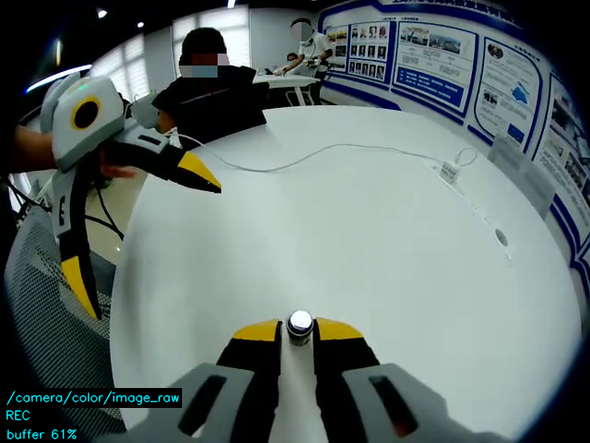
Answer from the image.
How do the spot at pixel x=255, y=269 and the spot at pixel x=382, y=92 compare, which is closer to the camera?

The spot at pixel x=255, y=269

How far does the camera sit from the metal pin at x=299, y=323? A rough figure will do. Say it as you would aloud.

Ninety-eight millimetres

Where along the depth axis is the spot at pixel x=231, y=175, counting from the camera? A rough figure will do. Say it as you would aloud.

Two hundred eighty-nine millimetres

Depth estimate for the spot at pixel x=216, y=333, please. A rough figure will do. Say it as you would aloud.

One hundred thirty-seven millimetres

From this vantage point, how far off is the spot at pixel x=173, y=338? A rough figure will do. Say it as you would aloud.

One hundred twenty-seven millimetres

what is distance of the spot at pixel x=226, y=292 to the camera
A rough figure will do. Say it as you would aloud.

One hundred sixty-three millimetres

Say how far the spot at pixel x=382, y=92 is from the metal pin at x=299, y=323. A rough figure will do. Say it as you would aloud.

Three thousand one hundred eighty-one millimetres

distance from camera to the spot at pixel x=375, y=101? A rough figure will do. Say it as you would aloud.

Two thousand three hundred ninety-five millimetres

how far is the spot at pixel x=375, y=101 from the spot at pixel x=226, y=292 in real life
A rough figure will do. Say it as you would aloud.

Three thousand two hundred eighty millimetres

